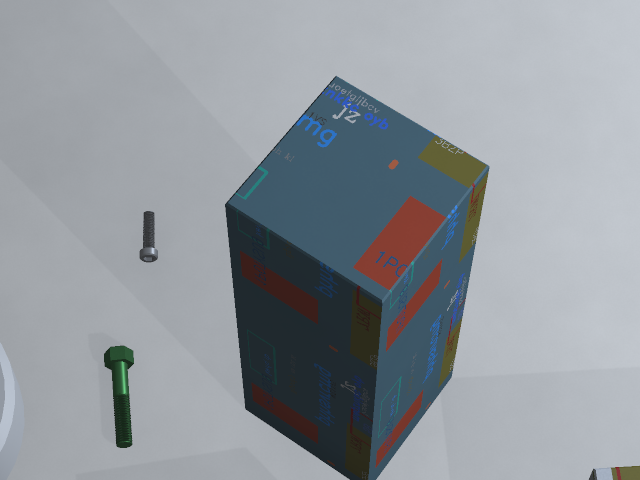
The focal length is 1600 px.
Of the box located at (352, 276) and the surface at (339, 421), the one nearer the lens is the box located at (352, 276).
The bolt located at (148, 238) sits 0.809 m from the camera.
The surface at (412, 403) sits 0.730 m from the camera.
